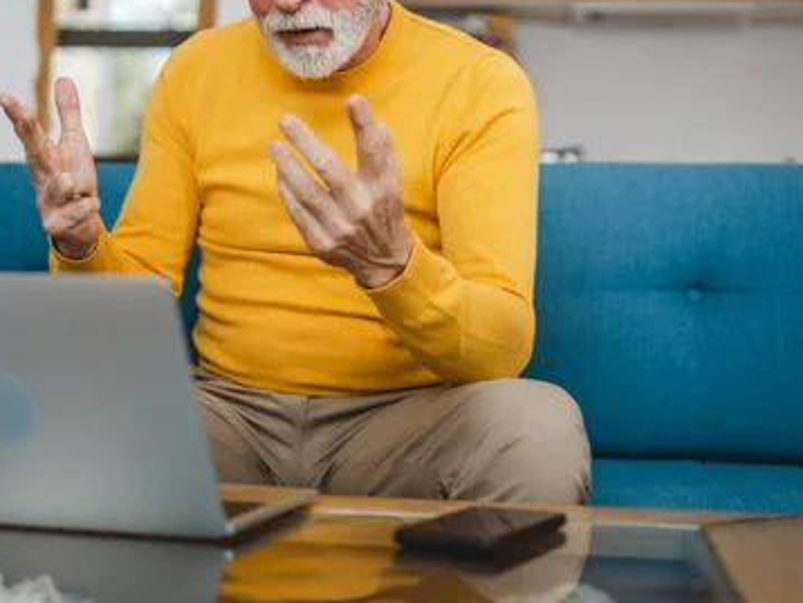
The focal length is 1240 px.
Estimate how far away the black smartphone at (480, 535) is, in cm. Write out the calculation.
Opposite edges: (395, 531), (557, 531)
Real size across the line of sight ≈ 10.9 cm
Apparent size = 557 − 395 = 162 px
Depth = focal length × real size ÷ apparent size = 1240 × 10.9 ÷ 162 = 83.4 cm
